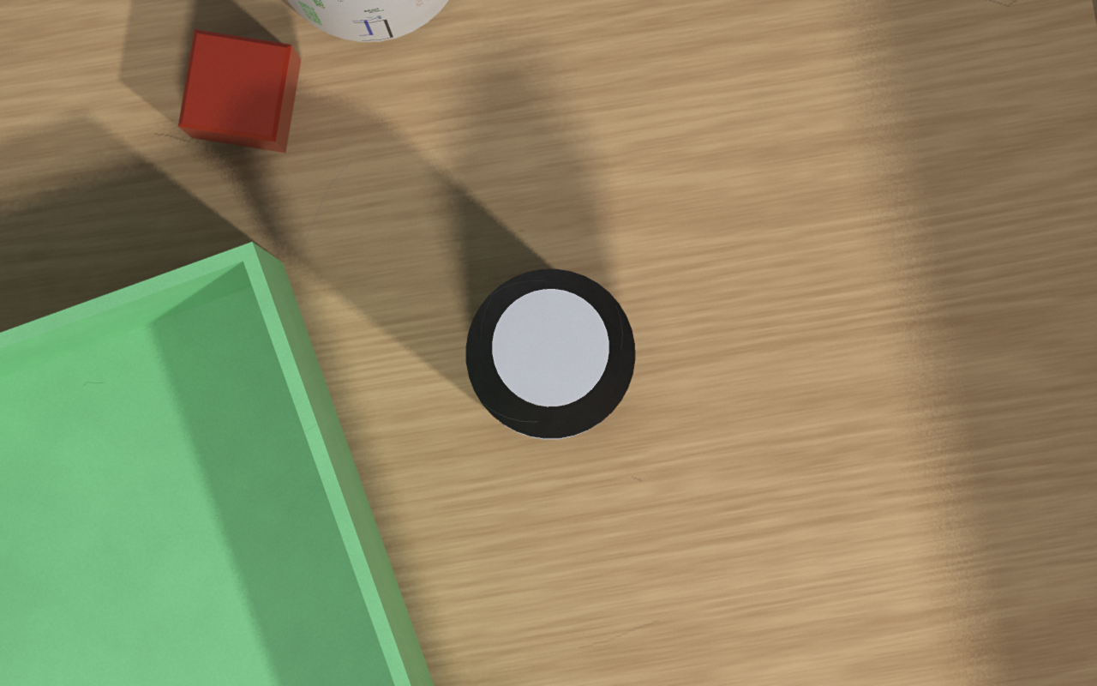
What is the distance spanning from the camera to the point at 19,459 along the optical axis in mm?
727

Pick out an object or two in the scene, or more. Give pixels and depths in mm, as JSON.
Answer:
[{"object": "block", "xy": [240, 91], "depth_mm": 705}]

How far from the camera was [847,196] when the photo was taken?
0.734 metres

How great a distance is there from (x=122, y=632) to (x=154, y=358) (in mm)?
86

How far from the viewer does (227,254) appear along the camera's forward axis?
2.158 feet

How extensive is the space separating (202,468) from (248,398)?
0.085ft

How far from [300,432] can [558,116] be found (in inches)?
5.04

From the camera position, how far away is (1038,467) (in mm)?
730

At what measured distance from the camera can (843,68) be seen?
735mm

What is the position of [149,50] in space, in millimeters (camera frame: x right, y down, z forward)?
(-126, -92, 736)

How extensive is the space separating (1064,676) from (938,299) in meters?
0.124

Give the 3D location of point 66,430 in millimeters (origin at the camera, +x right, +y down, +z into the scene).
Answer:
(-150, 27, 728)

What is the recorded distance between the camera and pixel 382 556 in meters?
0.710

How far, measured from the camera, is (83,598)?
2.380 feet

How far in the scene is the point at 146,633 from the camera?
72.5cm
